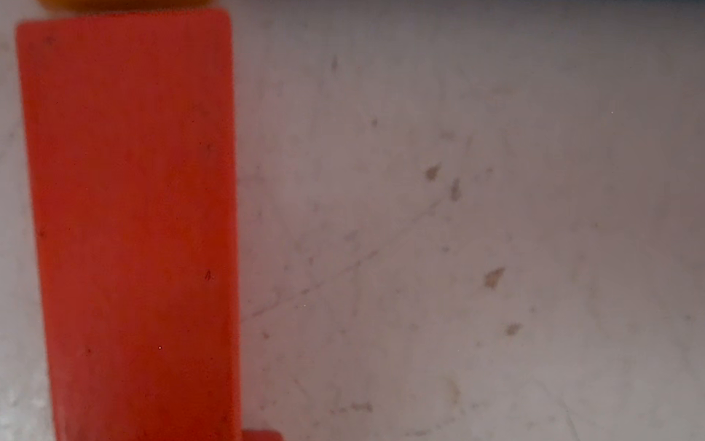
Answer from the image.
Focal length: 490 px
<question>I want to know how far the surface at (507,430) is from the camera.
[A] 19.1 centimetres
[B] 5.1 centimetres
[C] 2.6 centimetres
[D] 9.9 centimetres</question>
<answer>D</answer>
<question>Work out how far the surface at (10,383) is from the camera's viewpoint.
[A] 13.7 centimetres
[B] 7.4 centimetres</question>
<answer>B</answer>
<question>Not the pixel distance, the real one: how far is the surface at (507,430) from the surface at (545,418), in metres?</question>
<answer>0.007 metres</answer>
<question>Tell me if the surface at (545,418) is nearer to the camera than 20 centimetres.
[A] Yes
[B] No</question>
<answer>A</answer>
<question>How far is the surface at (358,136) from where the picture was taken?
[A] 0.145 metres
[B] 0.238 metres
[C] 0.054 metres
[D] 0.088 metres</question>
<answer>D</answer>
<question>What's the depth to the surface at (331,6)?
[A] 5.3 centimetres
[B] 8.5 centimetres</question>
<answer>B</answer>
